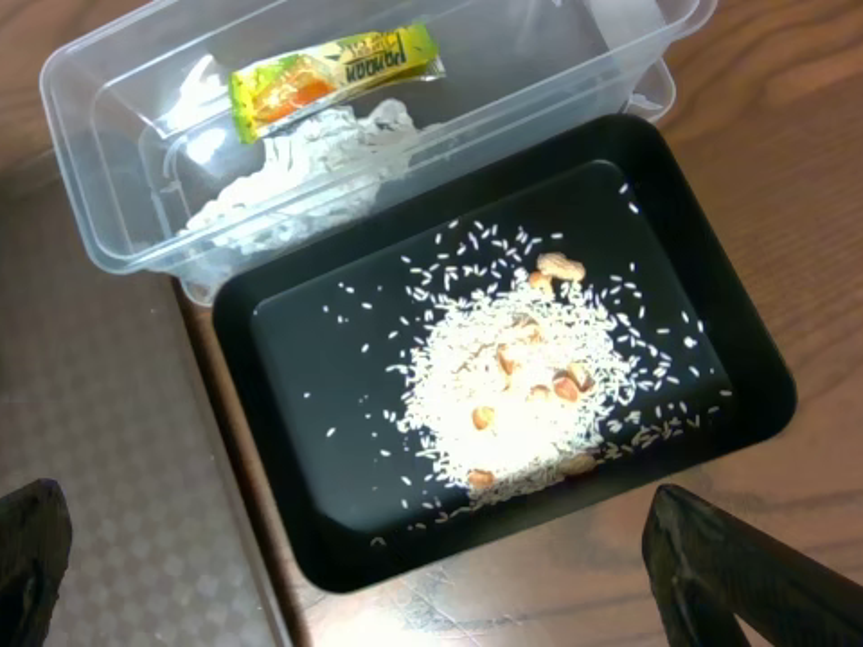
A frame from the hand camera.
the black tray at pixel (572, 187) fingertip range (cm) ... 31.7
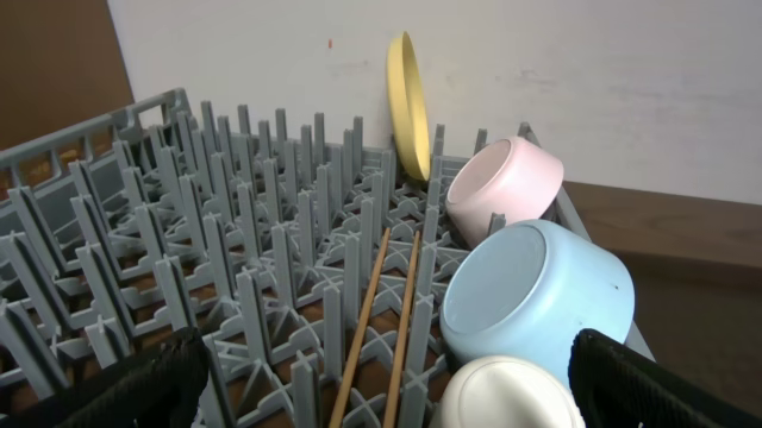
the blue bowl at pixel (541, 285) fingertip range (cm) ... 13.5
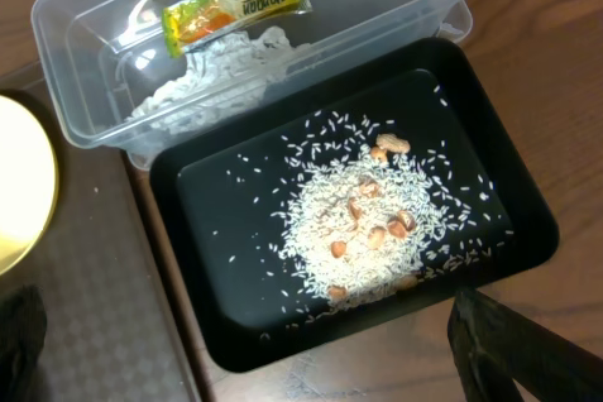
the snack wrapper at pixel (204, 17) fingertip range (cm) ... 32.4
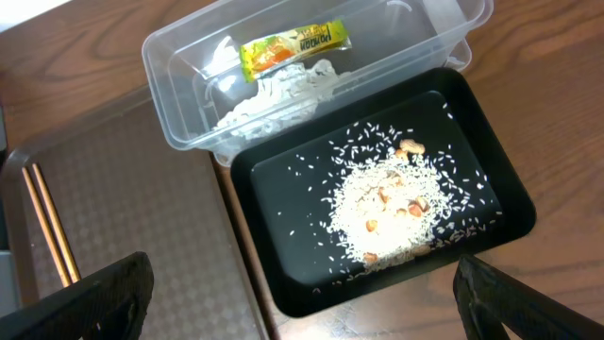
the black tray at pixel (418, 105) fingertip range (cm) ... 31.8
